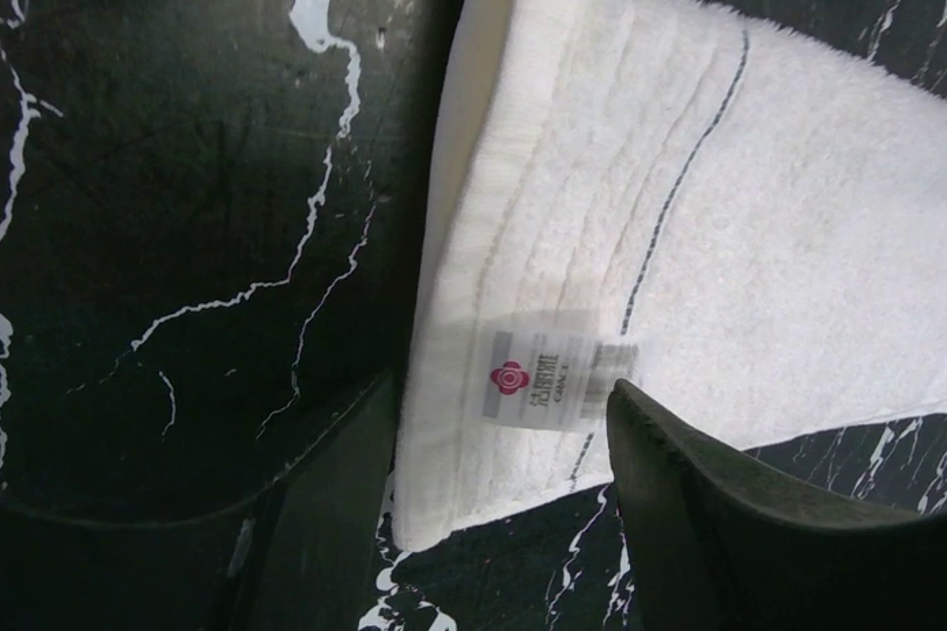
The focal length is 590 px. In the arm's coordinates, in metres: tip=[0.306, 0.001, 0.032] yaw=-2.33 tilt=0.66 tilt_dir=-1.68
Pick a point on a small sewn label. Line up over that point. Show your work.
Small sewn label: pixel (546, 373)
Spot straight below the gripper: (493, 380)
Gap right in the picture ~ 0.016 m
Gap up in the picture ~ -0.003 m
Picture right, in the arm's axes = (cos(yaw), sin(yaw)) = (cos(-2.33), sin(-2.33)) = (-0.688, -0.725)
Picture up, in the arm's axes = (-sin(yaw), cos(yaw)) = (0.725, -0.688)
Move = gap right * picture right + gap up * picture up = 0.016 * (-0.688, -0.725) + (-0.003) * (0.725, -0.688) = (-0.013, -0.010) m
New position = tip + move = (0.306, 0.001) + (-0.013, -0.010) = (0.293, -0.009) m
Distance to move = sqrt((-0.013)**2 + (-0.010)**2) = 0.016 m
Lined up to begin with (within 0.02 m)? 0.016 < 0.02, so yes
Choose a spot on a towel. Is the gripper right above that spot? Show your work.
Towel: pixel (709, 195)
Spot straight below the gripper: (493, 380)
Gap right in the picture ~ 0.075 m
Gap up in the picture ~ 0.036 m
Picture right, in the arm's axes = (cos(yaw), sin(yaw)) = (cos(-2.33), sin(-2.33)) = (-0.688, -0.725)
Picture up, in the arm's axes = (-sin(yaw), cos(yaw)) = (0.725, -0.688)
Move = gap right * picture right + gap up * picture up = 0.075 * (-0.688, -0.725) + 0.036 * (0.725, -0.688) = (-0.025, -0.079) m
New position = tip + move = (0.306, 0.001) + (-0.025, -0.079) = (0.281, -0.078) m
Distance to move = sqrt((-0.025)**2 + (-0.079)**2) = 0.083 m
Lined up (within 0.02 m)? 0.083 >= 0.02, so no
